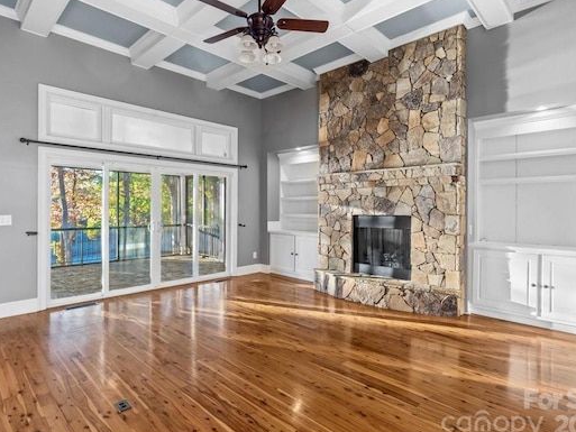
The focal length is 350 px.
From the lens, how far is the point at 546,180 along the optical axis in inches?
169

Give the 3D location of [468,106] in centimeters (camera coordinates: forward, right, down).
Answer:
(469, 240, -147)

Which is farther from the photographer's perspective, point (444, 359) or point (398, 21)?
point (398, 21)

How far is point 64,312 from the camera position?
15.0 ft

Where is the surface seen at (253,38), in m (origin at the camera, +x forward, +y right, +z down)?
(3.45, -0.35, -1.76)

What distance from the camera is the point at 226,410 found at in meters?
2.41

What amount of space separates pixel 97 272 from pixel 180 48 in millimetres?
3684

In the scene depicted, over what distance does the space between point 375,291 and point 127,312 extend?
11.3 feet

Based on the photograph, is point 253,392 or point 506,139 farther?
point 506,139

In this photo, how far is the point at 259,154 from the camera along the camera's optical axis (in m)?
7.63

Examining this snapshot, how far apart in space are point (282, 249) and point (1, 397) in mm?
5255

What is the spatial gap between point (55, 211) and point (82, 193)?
17.9 inches

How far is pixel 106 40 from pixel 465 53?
16.7 feet

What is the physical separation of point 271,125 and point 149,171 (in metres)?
2.77

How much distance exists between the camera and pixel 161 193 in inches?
238

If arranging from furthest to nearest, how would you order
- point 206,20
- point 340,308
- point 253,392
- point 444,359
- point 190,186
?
point 190,186 → point 340,308 → point 206,20 → point 444,359 → point 253,392

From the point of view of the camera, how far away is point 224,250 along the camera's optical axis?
7.12 meters

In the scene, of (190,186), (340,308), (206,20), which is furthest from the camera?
(190,186)

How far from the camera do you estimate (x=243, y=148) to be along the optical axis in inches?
287

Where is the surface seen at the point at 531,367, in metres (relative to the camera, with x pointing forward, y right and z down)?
(3.14, 2.15, 1.34)

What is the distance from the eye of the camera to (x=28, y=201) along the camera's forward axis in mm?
4545

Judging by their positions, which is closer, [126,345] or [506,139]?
[126,345]

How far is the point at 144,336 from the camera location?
377cm
